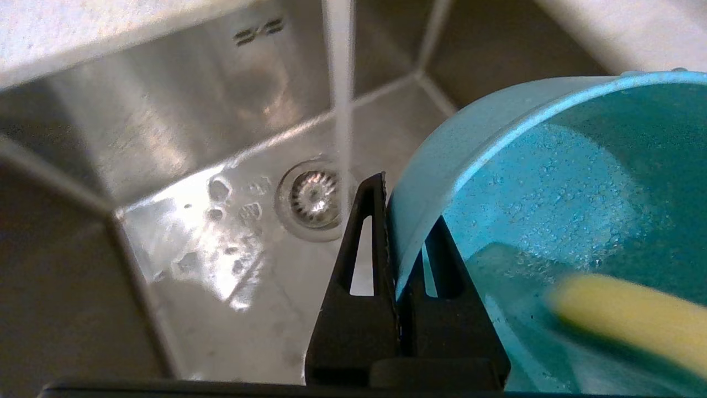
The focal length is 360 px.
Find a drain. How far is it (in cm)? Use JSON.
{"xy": [307, 199], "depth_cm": 46.5}
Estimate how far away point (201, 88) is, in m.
0.35
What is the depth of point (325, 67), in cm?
43.1
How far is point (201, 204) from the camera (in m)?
0.45
